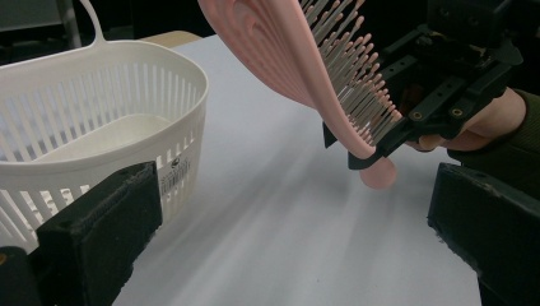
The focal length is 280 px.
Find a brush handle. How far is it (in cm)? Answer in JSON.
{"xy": [377, 175], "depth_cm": 22.5}
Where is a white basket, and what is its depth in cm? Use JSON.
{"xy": [103, 101], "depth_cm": 23.9}
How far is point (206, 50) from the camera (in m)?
0.501
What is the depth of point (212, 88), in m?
0.404
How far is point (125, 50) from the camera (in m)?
0.231
